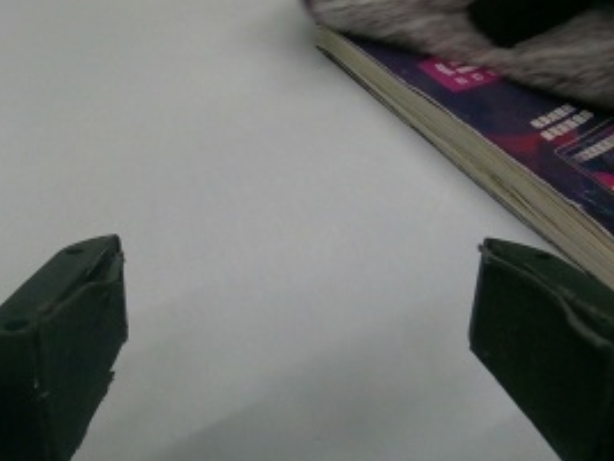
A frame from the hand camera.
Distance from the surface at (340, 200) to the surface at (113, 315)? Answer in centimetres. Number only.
10.3

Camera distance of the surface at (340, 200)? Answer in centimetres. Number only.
17.5

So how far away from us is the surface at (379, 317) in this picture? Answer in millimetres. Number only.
142

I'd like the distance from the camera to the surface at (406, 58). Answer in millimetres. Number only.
218

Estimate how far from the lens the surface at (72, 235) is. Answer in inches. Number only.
6.3

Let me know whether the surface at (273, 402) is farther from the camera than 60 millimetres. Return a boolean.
True

